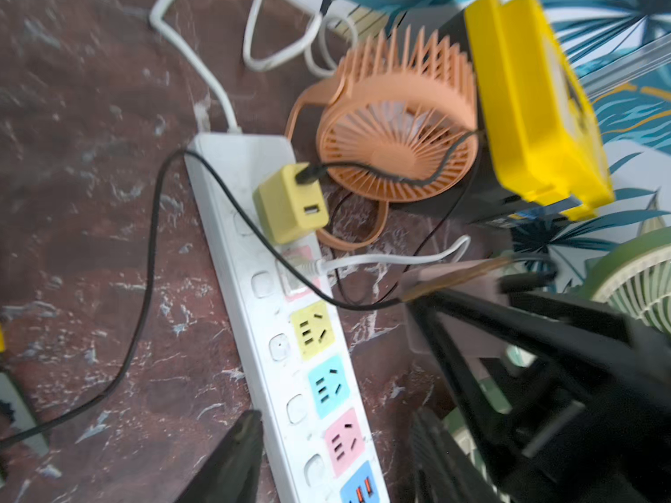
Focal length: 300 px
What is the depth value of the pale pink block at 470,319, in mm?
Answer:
The pale pink block at 470,319 sits about 128mm away.
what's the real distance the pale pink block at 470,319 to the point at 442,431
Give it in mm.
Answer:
Estimated: 58mm.
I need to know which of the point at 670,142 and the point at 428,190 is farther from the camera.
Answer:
The point at 670,142 is farther.
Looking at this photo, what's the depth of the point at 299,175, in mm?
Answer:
That's 184mm.
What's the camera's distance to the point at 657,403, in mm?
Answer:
Roughly 86mm from the viewpoint.
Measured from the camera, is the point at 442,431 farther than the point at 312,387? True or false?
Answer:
false
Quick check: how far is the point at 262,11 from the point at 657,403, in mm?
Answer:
Looks like 372mm.
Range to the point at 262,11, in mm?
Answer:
I'd say 293mm.
